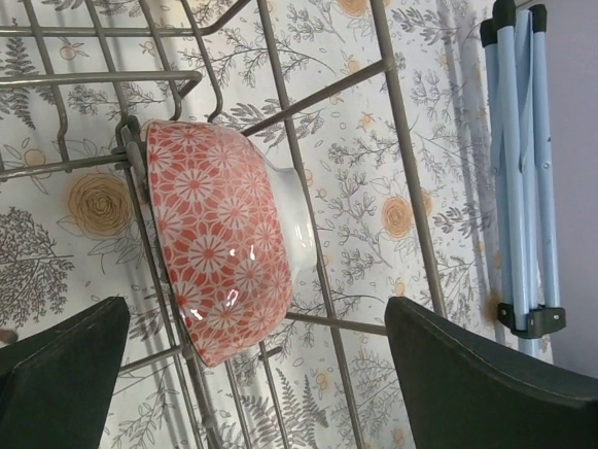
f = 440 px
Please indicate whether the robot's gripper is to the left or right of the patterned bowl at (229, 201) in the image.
right
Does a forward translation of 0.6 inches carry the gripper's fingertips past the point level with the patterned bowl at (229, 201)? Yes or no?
no
